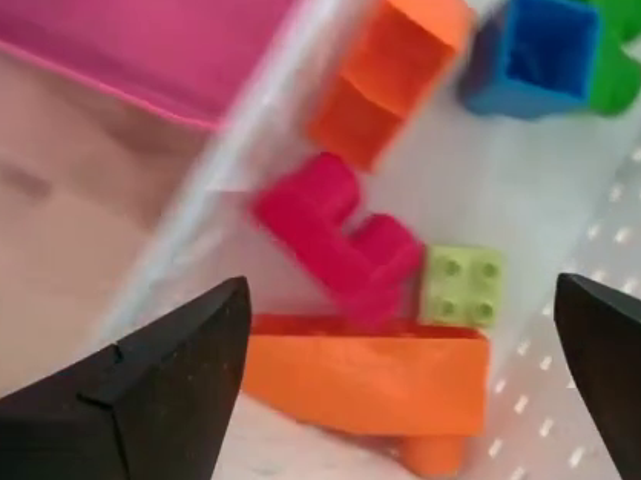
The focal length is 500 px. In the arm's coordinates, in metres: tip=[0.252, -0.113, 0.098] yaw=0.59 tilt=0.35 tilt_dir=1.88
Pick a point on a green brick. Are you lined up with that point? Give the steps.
Green brick: pixel (614, 9)
Where the gripper would land: (373, 267)
Offset right in the picture ≈ 0.090 m
Offset up in the picture ≈ 0.098 m
Picture right, in the arm's axes = (cos(yaw), sin(yaw)) = (cos(0.59), sin(0.59)) = (0.831, 0.556)
Picture up, in the arm's axes = (-sin(yaw), cos(yaw)) = (-0.556, 0.831)
Move = offset right · picture right + offset up · picture up = 0.090 · (0.831, 0.556) + 0.098 · (-0.556, 0.831) = (0.020, 0.131) m
Target = tip + move = (0.252, -0.113) + (0.020, 0.131) = (0.272, 0.018) m
Distance to move = √(0.020² + 0.131²) = 0.133 m
Lined up (within 0.02 m)? 0.133 ≥ 0.02, so no
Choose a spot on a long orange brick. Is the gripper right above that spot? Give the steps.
Long orange brick: pixel (367, 381)
Where the gripper would land: (373, 267)
Offset right in the picture ≈ -0.002 m
Offset up in the picture ≈ -0.044 m
Picture right, in the arm's axes = (cos(yaw), sin(yaw)) = (cos(0.59), sin(0.59)) = (0.831, 0.556)
Picture up, in the arm's axes = (-sin(yaw), cos(yaw)) = (-0.556, 0.831)
Move = offset right · picture right + offset up · picture up = -0.002 · (0.831, 0.556) + (-0.044) · (-0.556, 0.831) = (0.023, -0.038) m
Target = tip + move = (0.252, -0.113) + (0.023, -0.038) = (0.275, -0.151) m
Distance to move = √(0.023² + (-0.038)²) = 0.044 m
Lined up (within 0.02 m)? 0.044 ≥ 0.02, so no
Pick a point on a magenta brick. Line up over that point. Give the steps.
Magenta brick: pixel (341, 238)
Where the gripper would land: (373, 267)
Offset right in the picture ≈ -0.012 m
Offset up in the picture ≈ 0.011 m
Picture right, in the arm's axes = (cos(yaw), sin(yaw)) = (cos(0.59), sin(0.59)) = (0.831, 0.556)
Picture up, in the arm's axes = (-sin(yaw), cos(yaw)) = (-0.556, 0.831)
Move = offset right · picture right + offset up · picture up = -0.012 · (0.831, 0.556) + 0.011 · (-0.556, 0.831) = (-0.016, 0.002) m
Target = tip + move = (0.252, -0.113) + (-0.016, 0.002) = (0.236, -0.111) m
Distance to move = √((-0.016)² + 0.002²) = 0.016 m
Already lined up (within 0.02 m)? 0.016 < 0.02, so yes
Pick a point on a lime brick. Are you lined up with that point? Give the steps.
Lime brick: pixel (462, 284)
Where the gripper would land: (373, 267)
Offset right in the picture ≈ 0.039 m
Offset up in the picture ≈ -0.009 m
Picture right, in the arm's axes = (cos(yaw), sin(yaw)) = (cos(0.59), sin(0.59)) = (0.831, 0.556)
Picture up, in the arm's axes = (-sin(yaw), cos(yaw)) = (-0.556, 0.831)
Move = offset right · picture right + offset up · picture up = 0.039 · (0.831, 0.556) + (-0.009) · (-0.556, 0.831) = (0.037, 0.014) m
Target = tip + move = (0.252, -0.113) + (0.037, 0.014) = (0.289, -0.099) m
Distance to move = √(0.037² + 0.014²) = 0.040 m
Lined up (within 0.02 m)? 0.040 ≥ 0.02, so no
